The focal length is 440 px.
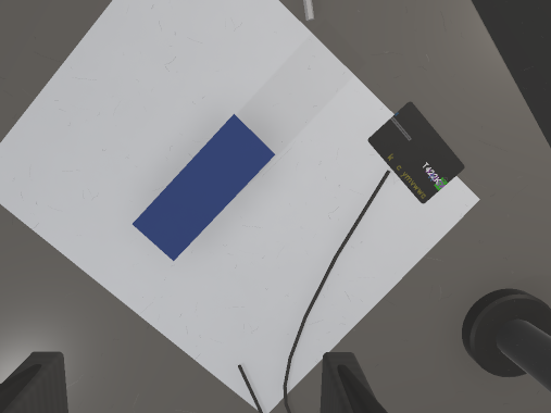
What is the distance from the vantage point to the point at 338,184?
0.435m

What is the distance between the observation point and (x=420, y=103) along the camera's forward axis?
0.429 metres

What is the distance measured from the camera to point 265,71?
41.5 cm

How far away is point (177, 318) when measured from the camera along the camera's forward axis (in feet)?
1.455

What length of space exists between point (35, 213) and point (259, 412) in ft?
1.012

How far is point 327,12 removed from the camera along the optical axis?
41.2 cm

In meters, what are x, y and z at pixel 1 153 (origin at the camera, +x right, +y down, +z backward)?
(-0.260, -0.050, -0.408)

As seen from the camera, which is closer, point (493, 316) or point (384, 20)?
point (384, 20)

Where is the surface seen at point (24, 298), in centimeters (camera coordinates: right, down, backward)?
(-25.4, 9.3, -43.0)

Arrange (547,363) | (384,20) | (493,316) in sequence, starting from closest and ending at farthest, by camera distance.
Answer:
(547,363)
(384,20)
(493,316)

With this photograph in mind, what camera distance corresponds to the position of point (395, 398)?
1.551 ft

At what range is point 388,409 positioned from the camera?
0.474m

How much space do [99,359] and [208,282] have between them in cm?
14.2

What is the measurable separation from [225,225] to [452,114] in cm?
24.2

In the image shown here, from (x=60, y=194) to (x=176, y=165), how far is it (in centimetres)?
11.6

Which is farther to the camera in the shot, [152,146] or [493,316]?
[493,316]

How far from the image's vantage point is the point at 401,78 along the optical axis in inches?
16.72

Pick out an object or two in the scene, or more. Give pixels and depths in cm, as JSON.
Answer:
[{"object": "card", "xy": [416, 152], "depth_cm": 43.5}, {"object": "block", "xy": [203, 187], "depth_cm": 36.4}]
